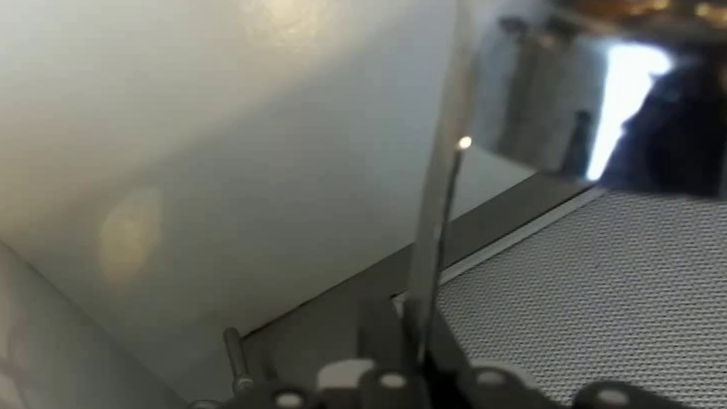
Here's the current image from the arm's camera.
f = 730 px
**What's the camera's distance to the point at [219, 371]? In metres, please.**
0.497 metres

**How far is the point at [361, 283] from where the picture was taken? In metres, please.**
0.478 metres

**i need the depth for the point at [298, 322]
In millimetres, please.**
478 millimetres

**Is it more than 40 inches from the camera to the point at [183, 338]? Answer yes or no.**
no

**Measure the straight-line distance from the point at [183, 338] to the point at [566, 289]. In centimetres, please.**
23.7 centimetres

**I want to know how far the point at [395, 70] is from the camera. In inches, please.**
16.0 inches

